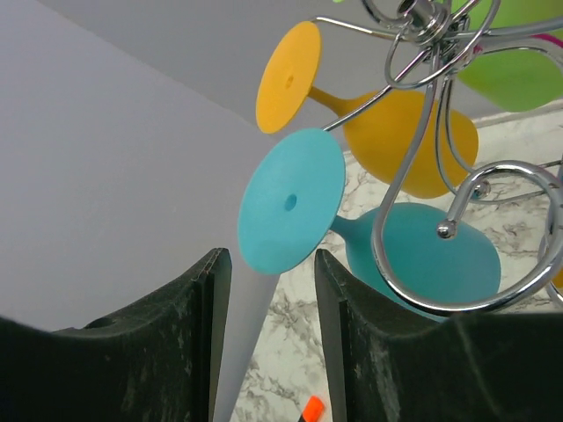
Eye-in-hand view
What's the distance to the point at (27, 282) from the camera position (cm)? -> The point at (27, 282) sits about 56.8 centimetres away.
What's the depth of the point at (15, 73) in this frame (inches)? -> Estimated at 22.3 inches.
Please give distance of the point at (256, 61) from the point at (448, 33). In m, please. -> Just about 0.463 metres.
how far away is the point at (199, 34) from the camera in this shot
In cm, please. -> Around 53.9 centimetres.
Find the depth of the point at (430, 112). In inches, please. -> I'd estimate 5.7 inches.
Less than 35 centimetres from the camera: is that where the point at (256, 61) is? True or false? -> False.
